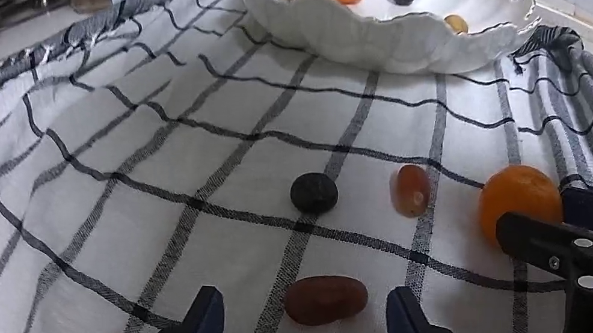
Operator: With pixel x growing to the right, is the x of the orange at (519, 188) minus the x of the red oval fruit at (409, 189) negative or positive?
Robot: positive
Operator: If something is placed just right of the red oval fruit at (409, 189) in the picture, is it on the side of the red oval fruit at (409, 189) that faces the orange at (519, 188)?
Robot: yes
